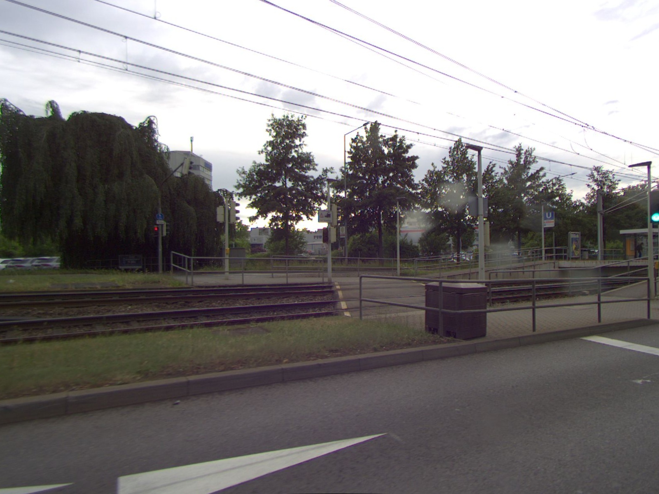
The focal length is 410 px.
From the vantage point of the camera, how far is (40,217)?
23.4 m

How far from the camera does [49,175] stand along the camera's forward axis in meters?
23.7

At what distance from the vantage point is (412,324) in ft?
24.2

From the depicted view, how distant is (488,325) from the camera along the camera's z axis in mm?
7409

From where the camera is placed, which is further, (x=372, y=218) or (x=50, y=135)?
(x=372, y=218)

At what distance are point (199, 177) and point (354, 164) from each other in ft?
46.6

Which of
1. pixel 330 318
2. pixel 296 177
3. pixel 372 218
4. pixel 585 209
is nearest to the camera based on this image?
pixel 330 318

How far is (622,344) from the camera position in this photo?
633cm

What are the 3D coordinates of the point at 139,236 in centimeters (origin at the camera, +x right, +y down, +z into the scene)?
(-1351, -68, 2927)

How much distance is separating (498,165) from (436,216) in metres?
13.8

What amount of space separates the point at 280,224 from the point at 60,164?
49.6ft

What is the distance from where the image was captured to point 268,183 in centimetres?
2994

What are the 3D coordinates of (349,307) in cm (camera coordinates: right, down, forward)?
(48, 141, 977)

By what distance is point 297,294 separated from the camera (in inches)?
501

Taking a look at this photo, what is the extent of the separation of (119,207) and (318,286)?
51.5 ft

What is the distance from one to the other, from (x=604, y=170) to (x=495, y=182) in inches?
1154

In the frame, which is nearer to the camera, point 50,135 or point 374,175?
point 50,135

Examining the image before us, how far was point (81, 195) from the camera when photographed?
24082mm

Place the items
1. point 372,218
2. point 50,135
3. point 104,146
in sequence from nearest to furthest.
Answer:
1. point 50,135
2. point 104,146
3. point 372,218

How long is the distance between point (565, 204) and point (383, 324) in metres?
59.7

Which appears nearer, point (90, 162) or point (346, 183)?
point (90, 162)

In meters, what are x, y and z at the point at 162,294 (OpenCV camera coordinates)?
(-4.78, 1.31, 11.77)

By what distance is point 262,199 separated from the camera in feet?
96.0
